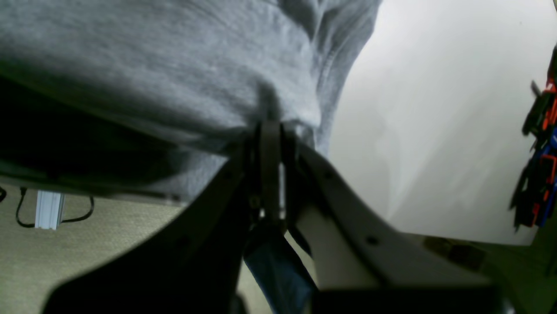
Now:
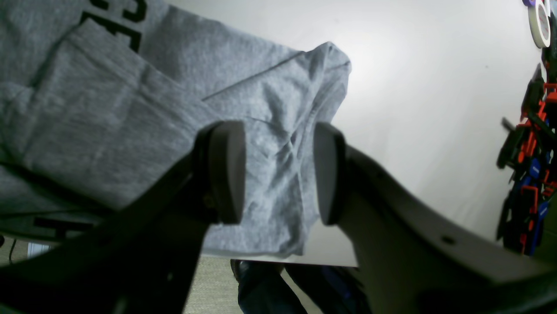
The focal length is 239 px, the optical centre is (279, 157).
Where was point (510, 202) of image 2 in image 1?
[528, 171]
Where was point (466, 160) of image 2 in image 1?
[489, 125]
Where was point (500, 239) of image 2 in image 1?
[513, 208]
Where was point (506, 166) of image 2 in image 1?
[530, 133]
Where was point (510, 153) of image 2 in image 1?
[536, 119]
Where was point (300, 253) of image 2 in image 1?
hidden
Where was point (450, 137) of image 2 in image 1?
[476, 98]
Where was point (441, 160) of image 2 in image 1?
[463, 124]
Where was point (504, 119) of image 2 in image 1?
[533, 83]
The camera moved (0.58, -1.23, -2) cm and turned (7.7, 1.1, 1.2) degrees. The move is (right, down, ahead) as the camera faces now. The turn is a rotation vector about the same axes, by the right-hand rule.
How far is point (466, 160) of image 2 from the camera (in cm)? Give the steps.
In image 1: (489, 125)
Lens distortion: small
With the camera's turn undone = (489, 125) rotated by (-7.7, -1.1, -1.2) degrees = (479, 153)
Parallax in x = 479 - 466 = 13 px
Pixels from centre = 479 - 279 = 200 px
Depth = (focal length × move right - pixels from centre × move ahead) / parallax = (239 × 0.58 - 200 × (-2)) / 13 = (138.62 - (-400)) / 13 = 538.62 / 13 = 41.4 cm
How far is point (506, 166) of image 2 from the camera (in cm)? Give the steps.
In image 1: (530, 133)
Lens distortion: small
With the camera's turn undone = (530, 133) rotated by (-7.7, -1.1, -1.2) degrees = (519, 160)
Parallax in x = 519 - 506 = 13 px
Pixels from centre = 519 - 279 = 240 px
Depth = (focal length × move right - pixels from centre × move ahead) / parallax = (239 × 0.58 - 240 × (-2)) / 13 = (138.62 - (-480)) / 13 = 618.62 / 13 = 47.6 cm
